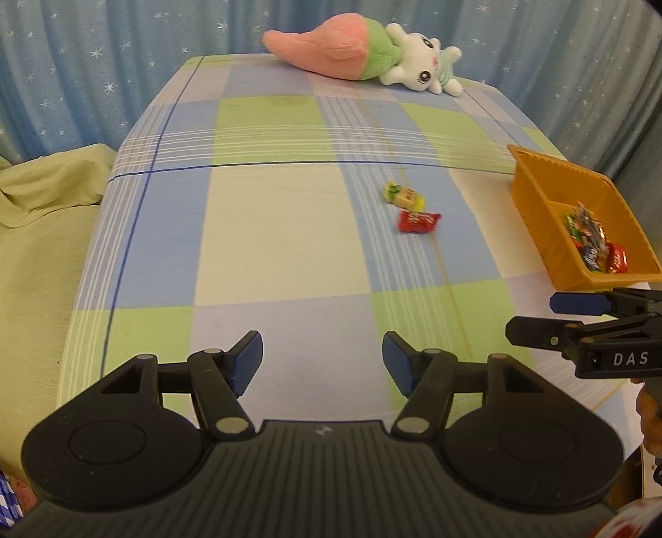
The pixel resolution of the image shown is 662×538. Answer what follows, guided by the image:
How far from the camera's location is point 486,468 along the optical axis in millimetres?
44

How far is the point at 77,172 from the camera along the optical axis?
612 mm

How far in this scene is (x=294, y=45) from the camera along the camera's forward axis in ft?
1.510

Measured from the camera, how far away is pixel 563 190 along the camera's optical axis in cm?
36.5

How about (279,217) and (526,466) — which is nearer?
(526,466)

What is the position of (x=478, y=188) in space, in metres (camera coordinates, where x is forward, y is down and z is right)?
(0.364, -0.097, 0.205)

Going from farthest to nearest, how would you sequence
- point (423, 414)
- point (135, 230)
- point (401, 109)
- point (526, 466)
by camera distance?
point (401, 109), point (135, 230), point (423, 414), point (526, 466)

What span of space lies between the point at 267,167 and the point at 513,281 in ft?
0.980

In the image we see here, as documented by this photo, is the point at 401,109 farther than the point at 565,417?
Yes

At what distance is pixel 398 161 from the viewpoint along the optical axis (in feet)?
1.217

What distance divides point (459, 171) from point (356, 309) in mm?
262

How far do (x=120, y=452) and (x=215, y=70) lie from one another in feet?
2.093

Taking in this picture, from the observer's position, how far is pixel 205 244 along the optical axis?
26.7 cm

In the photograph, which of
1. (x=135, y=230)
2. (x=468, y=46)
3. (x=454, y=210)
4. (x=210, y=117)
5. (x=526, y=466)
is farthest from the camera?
(x=468, y=46)

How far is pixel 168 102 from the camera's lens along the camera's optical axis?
41.1cm

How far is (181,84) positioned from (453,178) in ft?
1.596

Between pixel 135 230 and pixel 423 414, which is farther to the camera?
pixel 135 230

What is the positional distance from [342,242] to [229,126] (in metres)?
0.236

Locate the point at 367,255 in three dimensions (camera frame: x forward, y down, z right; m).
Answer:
(0.281, -0.007, 0.040)

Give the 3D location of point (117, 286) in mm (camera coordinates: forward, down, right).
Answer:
(230, 21, -183)

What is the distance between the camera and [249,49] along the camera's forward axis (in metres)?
0.603

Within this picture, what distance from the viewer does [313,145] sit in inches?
14.43

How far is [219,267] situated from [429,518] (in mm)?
247
